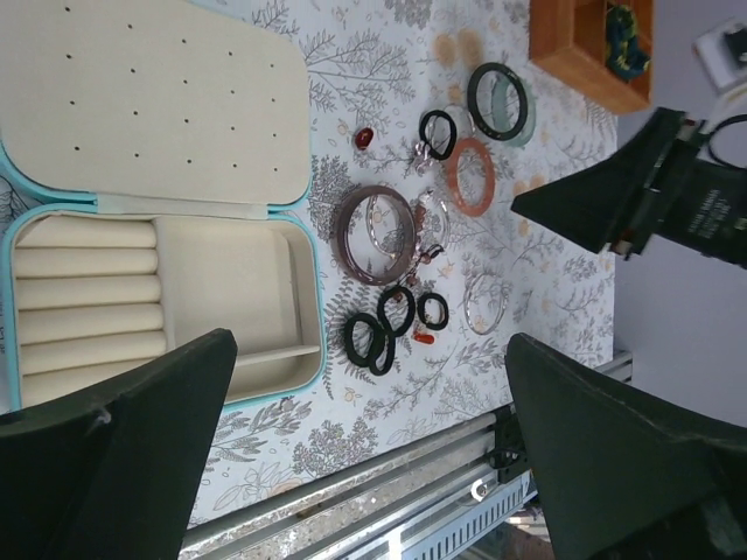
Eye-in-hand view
Give the lid's coordinates in the camera frame, in centimetres, with axes x right, y down, z forward. -> (-11.8, -9.2, 22.1)
